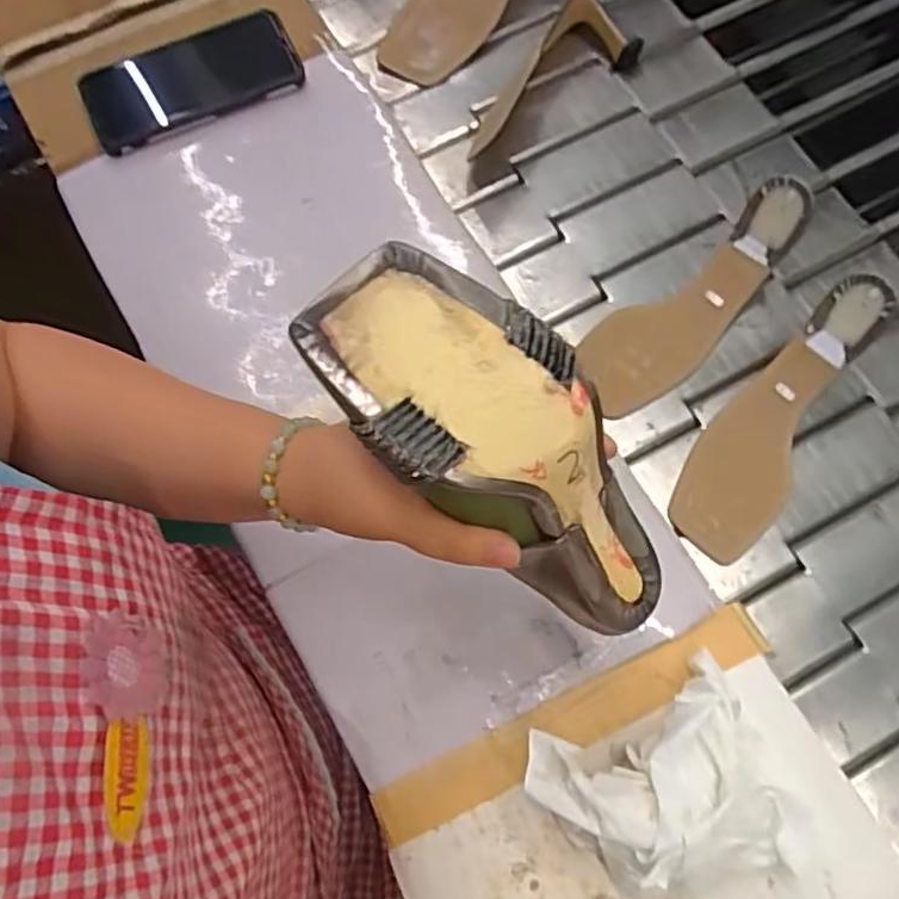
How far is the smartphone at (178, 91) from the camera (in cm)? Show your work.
Edge pixels: (89, 121), (292, 43)
True size across the view ~ 16.9 cm
Size in pixels = sqrt((292 - 89)**2 + (121 - 43)**2) = 217 px
Focal length ~ 730 px
Distance = focal length * true size / size in pixels = 730 * 16.9 / 217 = 56.9 cm
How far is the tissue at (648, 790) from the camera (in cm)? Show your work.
Edge pixels: (527, 794), (739, 697)
True size across the view ~ 12.7 cm
Size in pixels = sqrt((739 - 527)**2 + (794 - 697)**2) = 233 px
Distance = focal length * true size / size in pixels = 730 * 12.7 / 233 = 39.8 cm
